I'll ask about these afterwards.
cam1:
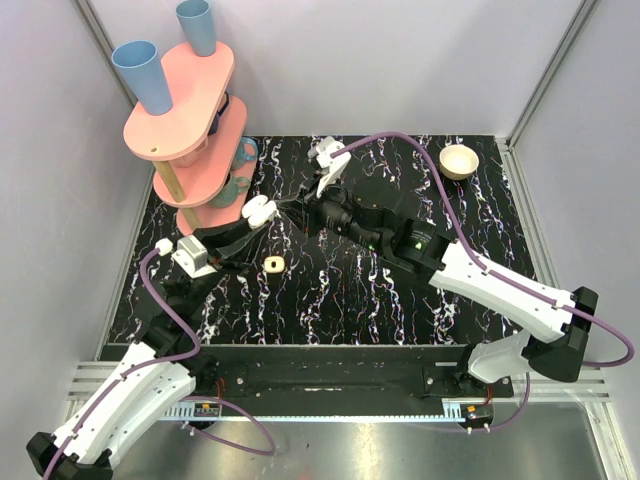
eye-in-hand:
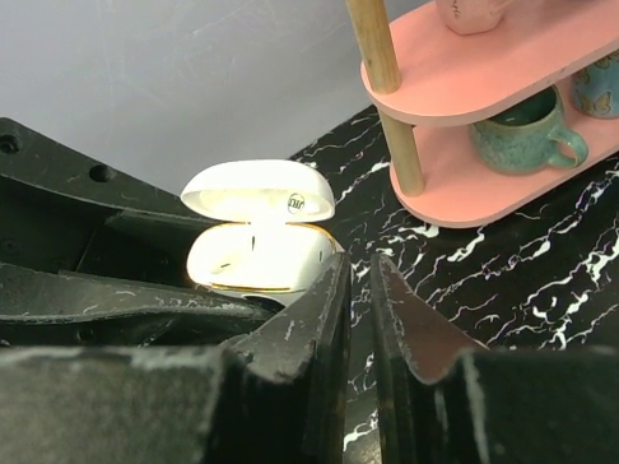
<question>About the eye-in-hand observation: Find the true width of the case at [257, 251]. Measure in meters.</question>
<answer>Around 0.043 m across.</answer>
